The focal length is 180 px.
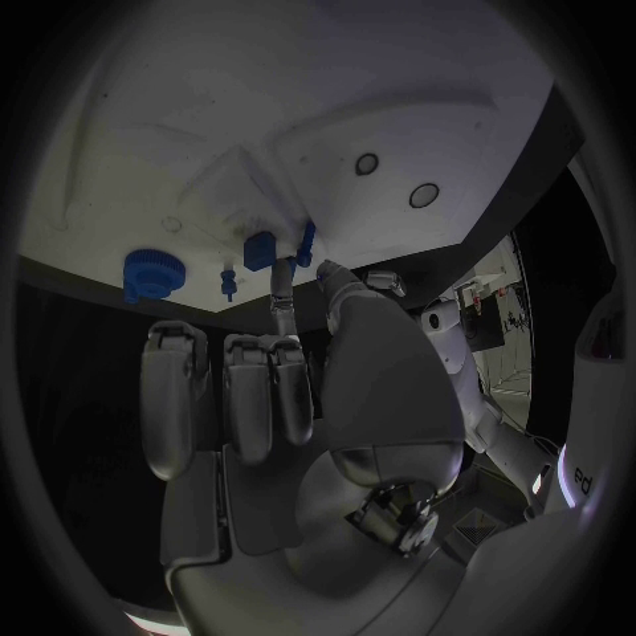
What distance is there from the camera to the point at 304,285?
244 mm

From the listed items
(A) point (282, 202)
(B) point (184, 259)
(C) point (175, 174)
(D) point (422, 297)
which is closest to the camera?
(C) point (175, 174)

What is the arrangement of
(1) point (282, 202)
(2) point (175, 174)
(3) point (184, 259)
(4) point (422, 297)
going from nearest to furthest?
(2) point (175, 174)
(1) point (282, 202)
(3) point (184, 259)
(4) point (422, 297)

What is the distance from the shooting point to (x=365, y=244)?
0.157 meters

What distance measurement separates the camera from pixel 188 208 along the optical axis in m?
0.081

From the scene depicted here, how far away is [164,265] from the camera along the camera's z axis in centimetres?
11.5

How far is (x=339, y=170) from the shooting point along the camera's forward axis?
0.081 meters

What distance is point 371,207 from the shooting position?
0.109 m

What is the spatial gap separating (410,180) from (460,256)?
0.676 ft

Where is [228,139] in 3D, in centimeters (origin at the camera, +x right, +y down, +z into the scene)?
(-3.9, -6.5, 6.1)

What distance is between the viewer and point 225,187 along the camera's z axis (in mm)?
77

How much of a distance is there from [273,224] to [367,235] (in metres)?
0.080

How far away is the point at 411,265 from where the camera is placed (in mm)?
228

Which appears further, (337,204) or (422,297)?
(422,297)

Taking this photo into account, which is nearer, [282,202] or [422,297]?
[282,202]

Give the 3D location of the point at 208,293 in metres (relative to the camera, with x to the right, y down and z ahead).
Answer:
(-0.138, -0.024, 0.209)

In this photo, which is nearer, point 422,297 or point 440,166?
point 440,166

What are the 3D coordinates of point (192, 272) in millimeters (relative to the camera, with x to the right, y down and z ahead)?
(-124, -36, 155)

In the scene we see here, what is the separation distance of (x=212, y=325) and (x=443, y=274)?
1.632 ft

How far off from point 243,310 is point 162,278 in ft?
0.612

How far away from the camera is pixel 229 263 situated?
15.6cm

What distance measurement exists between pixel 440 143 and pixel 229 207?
0.120 meters

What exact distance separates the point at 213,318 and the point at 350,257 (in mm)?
288
